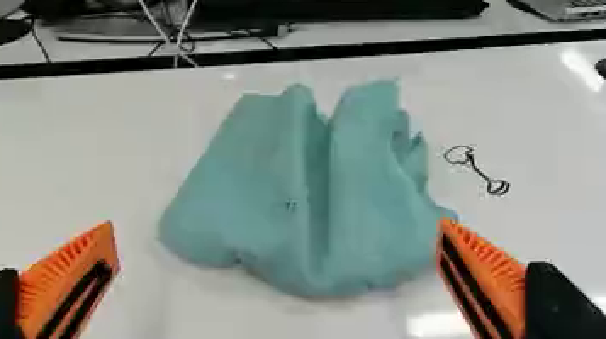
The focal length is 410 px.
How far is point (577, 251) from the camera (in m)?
0.300
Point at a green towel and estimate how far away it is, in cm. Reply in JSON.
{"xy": [299, 197], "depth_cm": 29.9}
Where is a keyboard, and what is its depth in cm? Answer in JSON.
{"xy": [231, 2], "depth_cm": 58.6}
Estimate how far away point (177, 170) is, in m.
0.361
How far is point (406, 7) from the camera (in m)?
0.600
